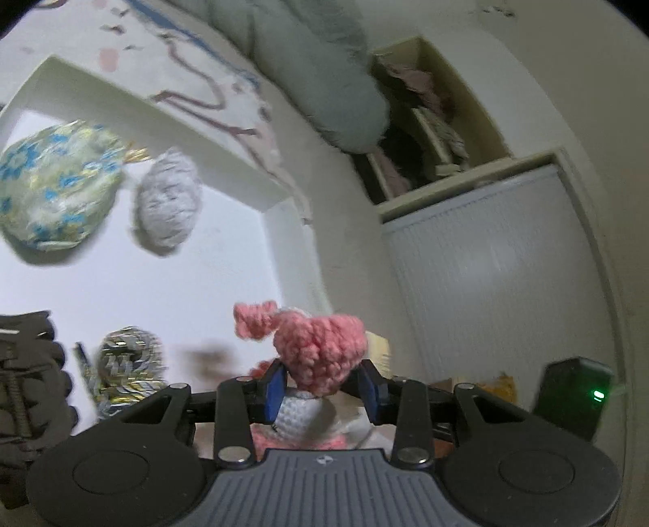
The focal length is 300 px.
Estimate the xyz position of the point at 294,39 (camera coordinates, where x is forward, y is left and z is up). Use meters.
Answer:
(0.594, 0.081, 0.693)

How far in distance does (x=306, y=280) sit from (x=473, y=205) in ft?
3.13

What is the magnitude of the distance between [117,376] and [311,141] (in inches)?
32.13

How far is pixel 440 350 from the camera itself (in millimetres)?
1037

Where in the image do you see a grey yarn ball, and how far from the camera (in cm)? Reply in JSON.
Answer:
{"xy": [168, 211], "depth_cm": 18.0}

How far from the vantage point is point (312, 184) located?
25.53 inches

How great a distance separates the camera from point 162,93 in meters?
0.25

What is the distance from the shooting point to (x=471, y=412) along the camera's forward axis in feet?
0.25

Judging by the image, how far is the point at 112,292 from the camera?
6.17 inches

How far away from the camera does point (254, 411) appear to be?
0.10 m

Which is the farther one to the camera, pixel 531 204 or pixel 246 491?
pixel 531 204

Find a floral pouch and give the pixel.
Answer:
[52, 191]

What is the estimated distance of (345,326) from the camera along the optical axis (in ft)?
0.43

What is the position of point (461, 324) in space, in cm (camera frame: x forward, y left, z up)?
(101.5, -49.4, -10.1)

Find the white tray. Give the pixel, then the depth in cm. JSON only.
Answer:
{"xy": [280, 227], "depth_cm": 35.8}

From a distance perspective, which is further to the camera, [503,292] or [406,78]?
[406,78]

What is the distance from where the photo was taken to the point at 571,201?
2.785 feet

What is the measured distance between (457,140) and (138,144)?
4.052 ft

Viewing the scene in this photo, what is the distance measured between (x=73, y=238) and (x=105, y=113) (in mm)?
113

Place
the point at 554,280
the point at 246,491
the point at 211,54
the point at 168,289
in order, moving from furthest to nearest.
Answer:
the point at 554,280
the point at 211,54
the point at 168,289
the point at 246,491
